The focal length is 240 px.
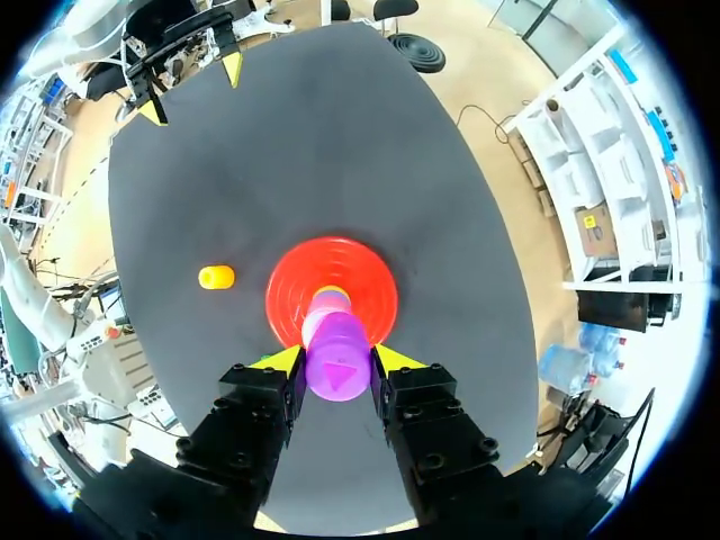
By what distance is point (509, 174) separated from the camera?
1.067 m

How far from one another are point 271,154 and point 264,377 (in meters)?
0.327

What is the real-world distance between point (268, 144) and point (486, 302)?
1.350 ft

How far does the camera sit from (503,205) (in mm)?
1063

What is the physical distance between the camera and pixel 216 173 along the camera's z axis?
0.315 metres

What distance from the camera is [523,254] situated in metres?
1.057

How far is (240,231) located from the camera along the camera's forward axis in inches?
12.30

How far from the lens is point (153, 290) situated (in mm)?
303

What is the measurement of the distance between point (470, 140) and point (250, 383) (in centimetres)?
143.6

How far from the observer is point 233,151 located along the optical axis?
31.7 cm

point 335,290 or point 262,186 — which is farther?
point 262,186

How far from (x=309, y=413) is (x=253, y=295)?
19.5 cm

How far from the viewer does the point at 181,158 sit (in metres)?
0.314

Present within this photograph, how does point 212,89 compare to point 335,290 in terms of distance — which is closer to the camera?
point 335,290

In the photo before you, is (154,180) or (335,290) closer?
(335,290)

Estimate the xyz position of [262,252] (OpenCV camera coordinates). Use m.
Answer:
(-0.115, -0.014, 0.312)

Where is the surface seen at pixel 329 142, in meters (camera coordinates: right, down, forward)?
(-0.026, -0.179, 0.321)

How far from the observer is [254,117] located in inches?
12.59

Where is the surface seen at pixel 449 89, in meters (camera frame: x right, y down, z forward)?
(0.635, -1.074, 1.079)

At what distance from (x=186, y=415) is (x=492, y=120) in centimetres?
184.4

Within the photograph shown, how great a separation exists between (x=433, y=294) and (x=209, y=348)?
341mm
